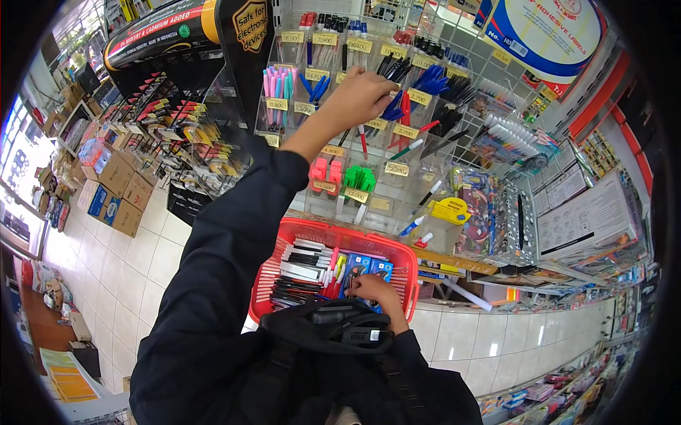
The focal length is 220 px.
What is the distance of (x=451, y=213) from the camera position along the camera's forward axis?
1.618 ft

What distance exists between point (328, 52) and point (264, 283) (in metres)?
0.630

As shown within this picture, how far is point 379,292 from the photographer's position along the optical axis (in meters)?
0.476

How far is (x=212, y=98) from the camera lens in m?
0.448

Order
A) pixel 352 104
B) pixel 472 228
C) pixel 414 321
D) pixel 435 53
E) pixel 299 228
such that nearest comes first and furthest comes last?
pixel 352 104
pixel 435 53
pixel 472 228
pixel 299 228
pixel 414 321

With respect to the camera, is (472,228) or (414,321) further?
(414,321)

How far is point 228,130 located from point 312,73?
0.874ft

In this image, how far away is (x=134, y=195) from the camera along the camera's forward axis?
4.302 feet

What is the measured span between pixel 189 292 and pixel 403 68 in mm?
509

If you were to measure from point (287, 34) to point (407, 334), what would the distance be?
727mm

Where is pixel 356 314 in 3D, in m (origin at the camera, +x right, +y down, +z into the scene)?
(0.044, 0.189, 0.373)

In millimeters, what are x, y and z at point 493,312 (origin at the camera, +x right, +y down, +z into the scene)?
(1275, 791, 1258)

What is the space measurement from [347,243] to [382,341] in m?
0.356

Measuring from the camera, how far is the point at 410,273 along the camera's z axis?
0.513 metres

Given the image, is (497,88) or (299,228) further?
(299,228)

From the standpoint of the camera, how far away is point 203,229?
0.245 m

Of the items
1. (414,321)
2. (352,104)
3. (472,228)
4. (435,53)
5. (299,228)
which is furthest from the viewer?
(414,321)

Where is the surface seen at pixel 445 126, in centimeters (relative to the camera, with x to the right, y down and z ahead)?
(23.8, -18.4, 39.5)

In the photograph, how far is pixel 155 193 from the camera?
151.9cm

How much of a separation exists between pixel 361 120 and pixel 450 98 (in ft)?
0.741

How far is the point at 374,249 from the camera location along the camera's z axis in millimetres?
653

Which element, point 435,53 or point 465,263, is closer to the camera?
point 435,53

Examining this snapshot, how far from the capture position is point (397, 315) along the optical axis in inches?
17.40
